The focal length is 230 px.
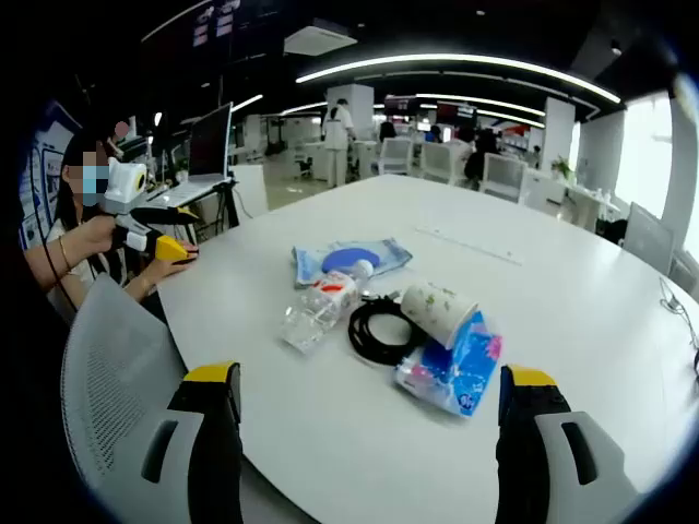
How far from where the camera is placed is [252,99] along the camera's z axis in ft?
13.629

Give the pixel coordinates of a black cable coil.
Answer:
(377, 328)

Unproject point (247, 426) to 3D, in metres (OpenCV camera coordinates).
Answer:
(-0.129, 0.177, 0.184)

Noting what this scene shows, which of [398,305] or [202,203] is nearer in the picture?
[398,305]

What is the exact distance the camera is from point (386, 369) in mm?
260

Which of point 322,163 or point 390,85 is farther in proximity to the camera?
point 390,85

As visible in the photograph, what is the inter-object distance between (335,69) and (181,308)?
5377mm

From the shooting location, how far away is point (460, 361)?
241 mm

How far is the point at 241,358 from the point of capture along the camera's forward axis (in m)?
0.262

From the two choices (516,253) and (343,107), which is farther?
(343,107)

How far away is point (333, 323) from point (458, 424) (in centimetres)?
20.6

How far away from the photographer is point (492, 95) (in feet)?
12.840

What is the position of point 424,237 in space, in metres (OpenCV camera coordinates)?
(0.146, -0.069, 0.551)

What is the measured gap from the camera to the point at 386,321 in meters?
0.326

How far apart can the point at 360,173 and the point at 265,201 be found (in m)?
2.010

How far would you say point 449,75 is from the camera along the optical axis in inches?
149.55

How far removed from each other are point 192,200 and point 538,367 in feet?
2.731

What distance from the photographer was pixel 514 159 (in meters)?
1.698
